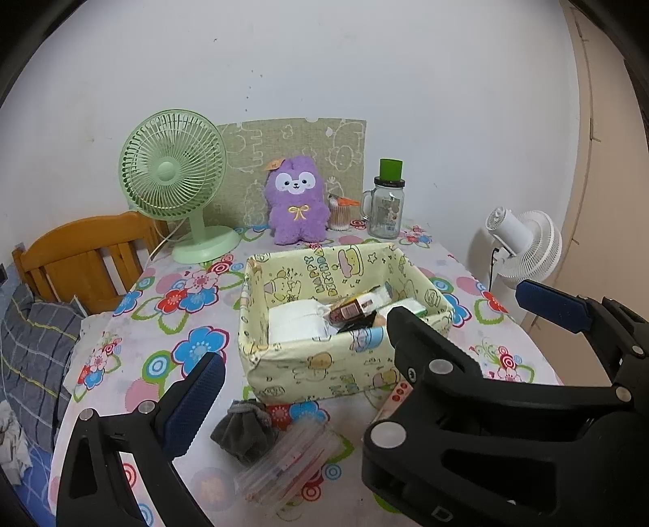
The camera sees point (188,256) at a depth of 48.1 cm.
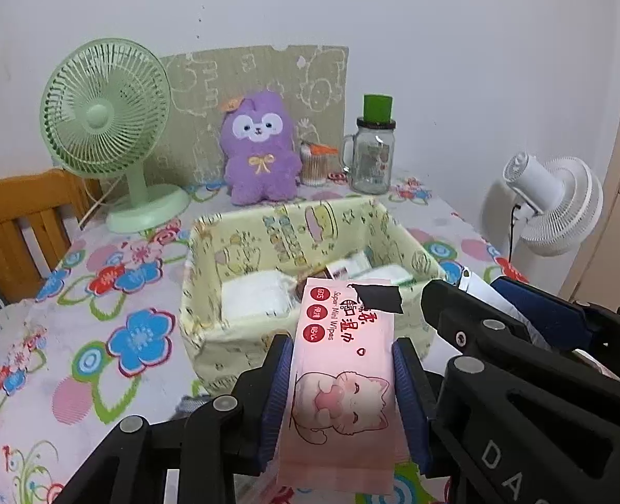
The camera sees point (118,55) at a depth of 31.6 cm.
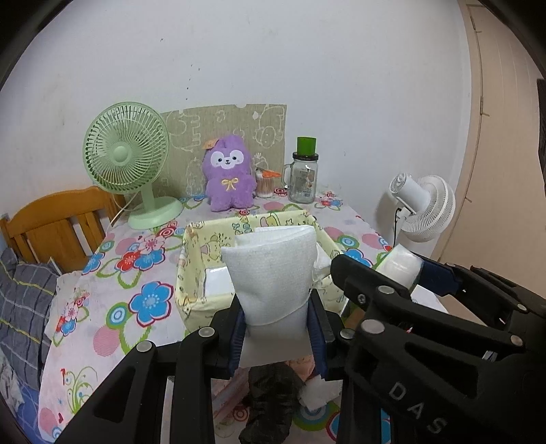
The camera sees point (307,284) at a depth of 10.2 cm.
